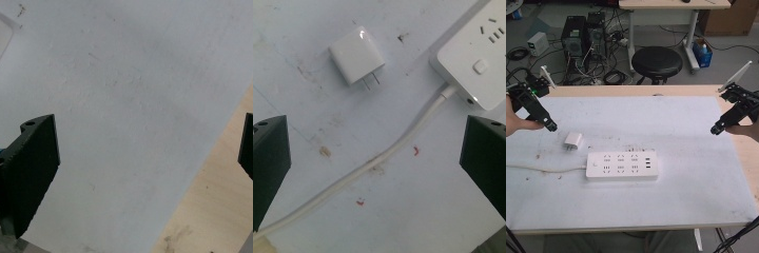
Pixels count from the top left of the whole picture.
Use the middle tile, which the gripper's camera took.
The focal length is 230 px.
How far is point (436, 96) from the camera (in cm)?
27.2
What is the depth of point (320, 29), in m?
0.272
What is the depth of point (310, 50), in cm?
27.5
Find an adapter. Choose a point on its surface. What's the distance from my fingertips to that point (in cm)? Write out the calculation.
Where the fingertips would meet: pixel (375, 130), depth ≈ 11.2 cm
Adapter: pixel (356, 54), depth ≈ 24.8 cm
Forward = object depth - fingertip depth = 24.8 - 11.2 = 13.6 cm
Right of the fingertips ≈ -0.8 cm
Down from the fingertips ≈ -8.0 cm
Total distance = √(forward² + right² + down²) = √(13.6² + (-0.8)² + (-8.0)²) = 15.8 cm
